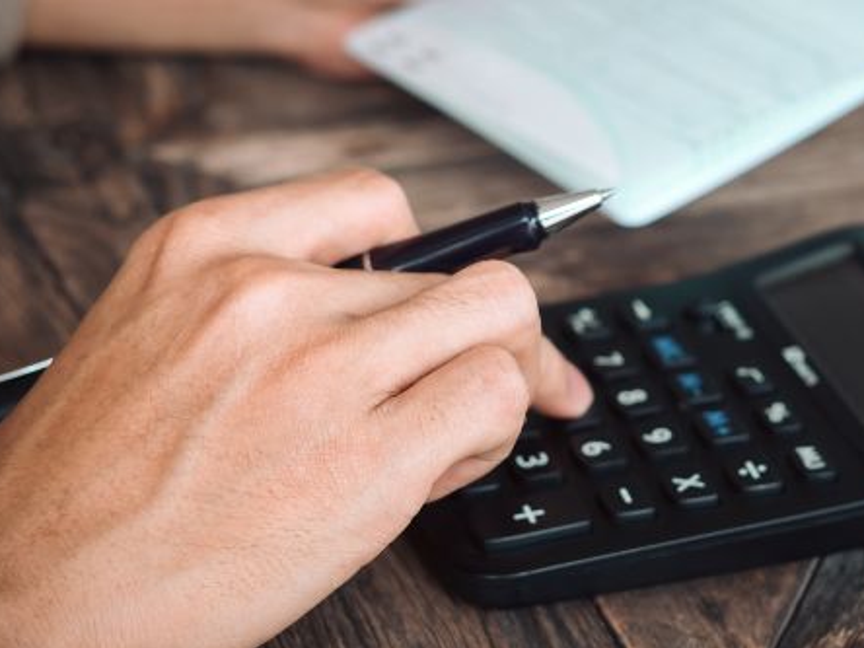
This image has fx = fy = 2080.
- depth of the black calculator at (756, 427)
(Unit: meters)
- 0.414 meters
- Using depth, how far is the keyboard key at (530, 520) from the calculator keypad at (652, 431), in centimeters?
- 3.5 centimeters
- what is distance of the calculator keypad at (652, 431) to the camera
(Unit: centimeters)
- 41.0 centimeters
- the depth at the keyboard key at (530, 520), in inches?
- 15.3 inches
